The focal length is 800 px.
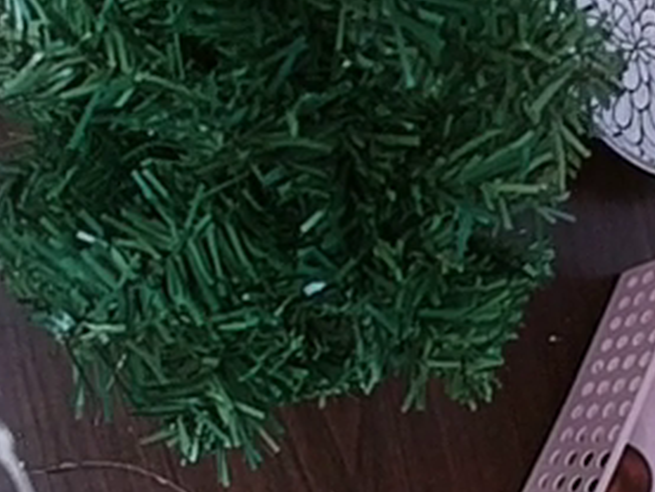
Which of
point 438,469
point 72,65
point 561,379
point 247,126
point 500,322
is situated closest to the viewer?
point 247,126

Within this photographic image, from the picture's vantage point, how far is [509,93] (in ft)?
0.56

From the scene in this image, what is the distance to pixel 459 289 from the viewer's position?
8.14 inches

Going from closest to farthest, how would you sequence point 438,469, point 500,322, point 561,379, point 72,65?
point 72,65 < point 500,322 < point 438,469 < point 561,379

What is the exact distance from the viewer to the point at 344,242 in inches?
7.55

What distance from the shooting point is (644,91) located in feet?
1.69

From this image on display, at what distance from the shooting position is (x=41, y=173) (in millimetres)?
219

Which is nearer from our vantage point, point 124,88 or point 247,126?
point 247,126

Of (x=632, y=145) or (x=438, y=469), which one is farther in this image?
(x=632, y=145)

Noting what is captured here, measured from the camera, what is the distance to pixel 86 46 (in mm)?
183

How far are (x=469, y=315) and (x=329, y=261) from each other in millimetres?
44

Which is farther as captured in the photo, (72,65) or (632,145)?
(632,145)

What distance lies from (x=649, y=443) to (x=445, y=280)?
34.2 cm

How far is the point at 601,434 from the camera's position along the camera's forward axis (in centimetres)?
39.7

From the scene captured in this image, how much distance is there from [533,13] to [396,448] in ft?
1.00

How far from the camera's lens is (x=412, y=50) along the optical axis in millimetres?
159

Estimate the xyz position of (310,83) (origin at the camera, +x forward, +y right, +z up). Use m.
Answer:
(0.172, -0.004, 0.035)

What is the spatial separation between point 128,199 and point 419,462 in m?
0.27

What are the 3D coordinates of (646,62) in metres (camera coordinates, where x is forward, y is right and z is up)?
(0.521, 0.223, 0.128)

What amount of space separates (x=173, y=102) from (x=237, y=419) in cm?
9.0

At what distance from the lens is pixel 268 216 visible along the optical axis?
7.98 inches

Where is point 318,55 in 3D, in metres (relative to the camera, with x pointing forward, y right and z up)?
(0.170, -0.002, 0.041)
